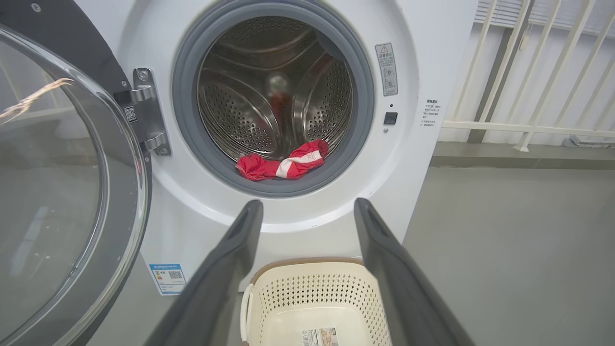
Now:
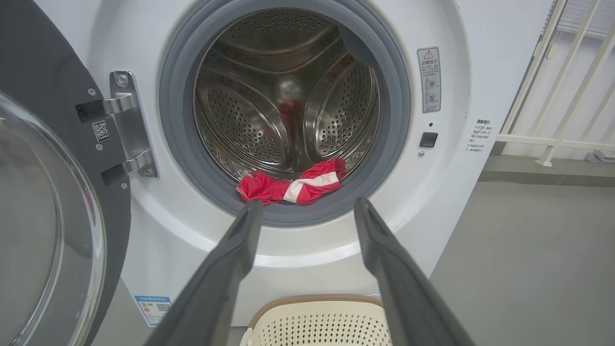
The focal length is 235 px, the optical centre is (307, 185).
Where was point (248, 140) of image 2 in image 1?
[243, 131]
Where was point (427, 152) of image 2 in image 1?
[390, 128]
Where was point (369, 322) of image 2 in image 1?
[353, 281]
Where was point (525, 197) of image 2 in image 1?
[502, 179]
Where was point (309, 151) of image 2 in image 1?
[298, 140]
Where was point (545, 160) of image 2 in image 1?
[521, 145]
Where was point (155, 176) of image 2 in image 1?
[169, 154]
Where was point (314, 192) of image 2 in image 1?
[302, 168]
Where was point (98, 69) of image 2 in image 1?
[126, 66]
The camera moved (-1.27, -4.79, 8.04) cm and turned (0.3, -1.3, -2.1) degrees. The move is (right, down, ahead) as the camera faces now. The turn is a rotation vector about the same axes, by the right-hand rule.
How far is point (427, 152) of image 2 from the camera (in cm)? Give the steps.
Same point in image 1: (390, 128)
Lens distortion: small
With the camera's turn undone = (390, 128) rotated by (-0.3, 1.3, 2.1) degrees = (398, 132)
Shift in x = 398 − 427 = -29 px
Pixels from centre = 398 − 307 = 91 px
Depth = (focal length × move right − pixels from centre × move ahead) / shift = (235 × (-1.27) − 91 × 8.04) / (-29) = (-298.45 − 731.64) / (-29) = -1030.09 / (-29) = 35.5 cm
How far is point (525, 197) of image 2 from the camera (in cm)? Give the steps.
Same point in image 1: (502, 179)
Lens distortion: too large to triangulate
Depth by eye ≈ 122.4 cm
